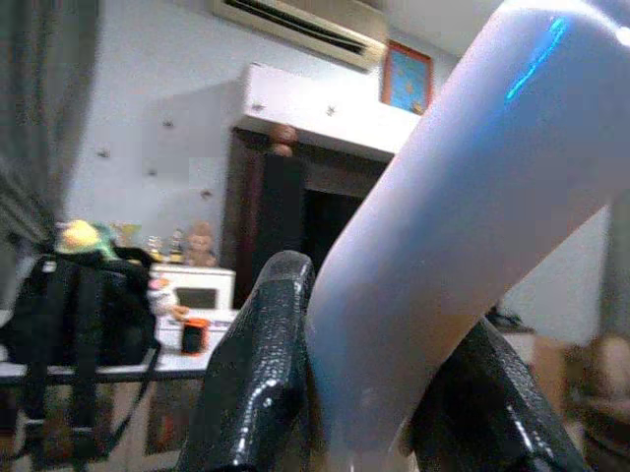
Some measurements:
When the point at (300,265) and the point at (176,336) are compared by camera distance, the farther is the point at (176,336).
As the crow flies, the point at (157,311) to the point at (300,265) is 97.4 centimetres.
Taking depth into account, the point at (198,352) and the point at (354,424) are 108.7 centimetres apart.
The estimated distance from the point at (176,336) to the point at (129,268) is 31.3 centimetres.
